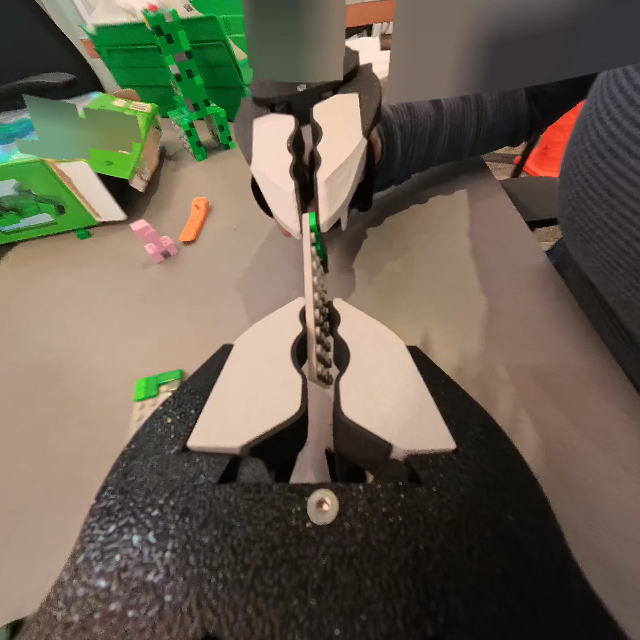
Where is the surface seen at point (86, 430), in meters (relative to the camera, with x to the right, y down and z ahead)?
(-0.159, 0.075, 0.182)

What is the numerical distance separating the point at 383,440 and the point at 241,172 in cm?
40.9

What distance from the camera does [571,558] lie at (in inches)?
1.85

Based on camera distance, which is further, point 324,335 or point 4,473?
point 4,473

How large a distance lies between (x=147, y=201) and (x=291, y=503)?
1.376ft

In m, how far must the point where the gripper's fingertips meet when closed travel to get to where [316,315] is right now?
0.03

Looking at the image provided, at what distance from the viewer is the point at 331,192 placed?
13.0cm

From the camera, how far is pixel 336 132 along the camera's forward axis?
14.3 cm

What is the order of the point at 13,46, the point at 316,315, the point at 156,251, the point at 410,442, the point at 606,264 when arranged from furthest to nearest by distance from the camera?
the point at 13,46 → the point at 156,251 → the point at 606,264 → the point at 316,315 → the point at 410,442

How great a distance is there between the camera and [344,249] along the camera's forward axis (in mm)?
262

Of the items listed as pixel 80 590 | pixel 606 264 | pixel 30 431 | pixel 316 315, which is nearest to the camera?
pixel 80 590

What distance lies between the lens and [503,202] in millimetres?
279

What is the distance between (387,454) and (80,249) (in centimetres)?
39.1

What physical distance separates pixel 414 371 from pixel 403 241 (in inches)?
8.08

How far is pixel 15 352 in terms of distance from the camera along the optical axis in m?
0.23

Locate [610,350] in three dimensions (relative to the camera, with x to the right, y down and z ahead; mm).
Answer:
(192, 20, 177)

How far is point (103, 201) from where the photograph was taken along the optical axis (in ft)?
0.97

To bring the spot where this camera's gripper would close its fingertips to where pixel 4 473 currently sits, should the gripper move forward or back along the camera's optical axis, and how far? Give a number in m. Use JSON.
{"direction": "forward", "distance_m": 0.027}

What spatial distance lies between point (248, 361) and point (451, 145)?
300 mm

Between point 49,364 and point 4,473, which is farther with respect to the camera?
point 49,364

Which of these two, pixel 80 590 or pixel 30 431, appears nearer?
pixel 80 590

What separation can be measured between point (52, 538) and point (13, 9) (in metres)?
1.56

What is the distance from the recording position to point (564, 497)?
137 mm

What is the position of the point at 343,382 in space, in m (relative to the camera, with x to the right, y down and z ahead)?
(0.007, 0.019, 0.081)

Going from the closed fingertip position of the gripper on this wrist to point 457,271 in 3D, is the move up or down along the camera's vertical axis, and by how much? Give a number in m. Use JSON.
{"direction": "up", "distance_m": 0.033}

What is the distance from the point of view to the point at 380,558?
0.04m

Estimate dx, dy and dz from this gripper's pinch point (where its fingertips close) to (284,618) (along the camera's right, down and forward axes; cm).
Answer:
(-0.5, 5.1, -10.6)
